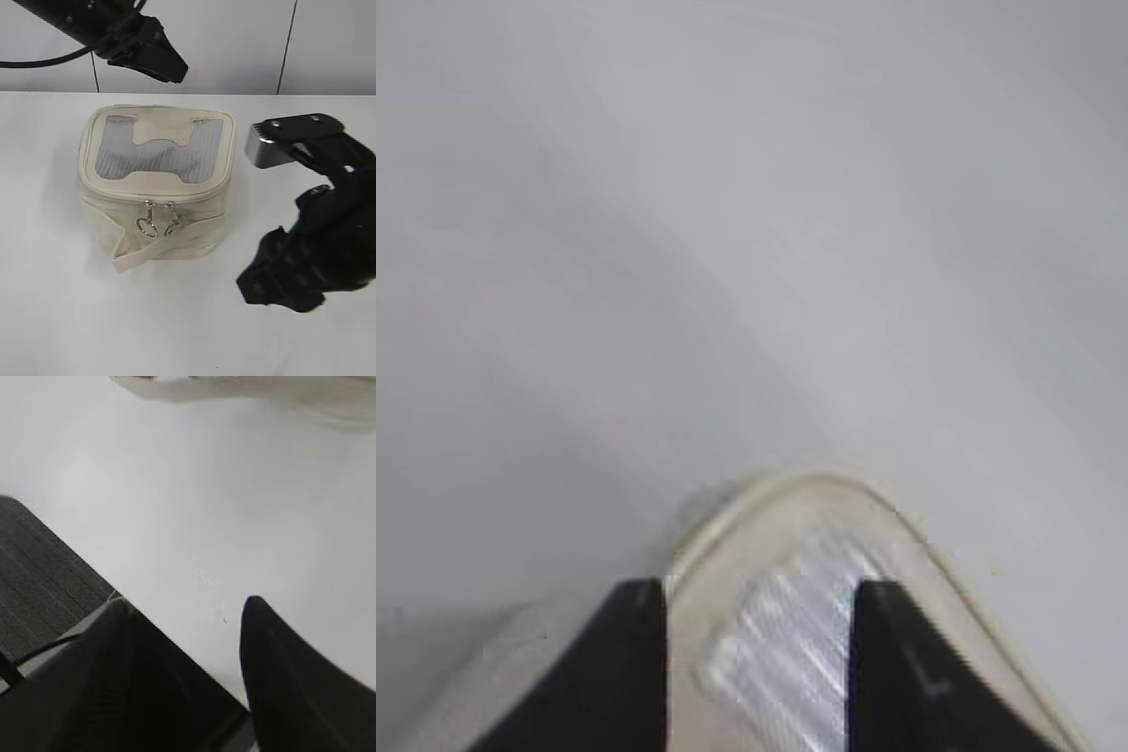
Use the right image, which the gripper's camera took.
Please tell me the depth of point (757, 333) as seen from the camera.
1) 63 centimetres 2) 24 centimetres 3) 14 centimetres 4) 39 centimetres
4)
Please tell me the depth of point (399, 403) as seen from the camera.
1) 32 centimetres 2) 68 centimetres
1)
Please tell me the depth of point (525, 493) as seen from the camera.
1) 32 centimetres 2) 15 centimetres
1)
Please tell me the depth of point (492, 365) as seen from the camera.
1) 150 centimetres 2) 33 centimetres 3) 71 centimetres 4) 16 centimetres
2)
